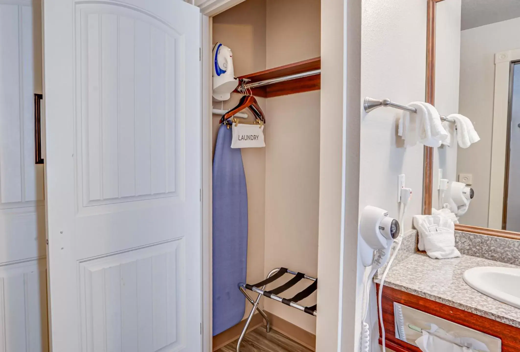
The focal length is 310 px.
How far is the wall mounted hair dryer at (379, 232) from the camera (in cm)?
113.0
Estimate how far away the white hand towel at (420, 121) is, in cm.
128.5
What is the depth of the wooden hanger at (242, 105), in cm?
193.2
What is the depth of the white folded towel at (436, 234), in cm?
146.7
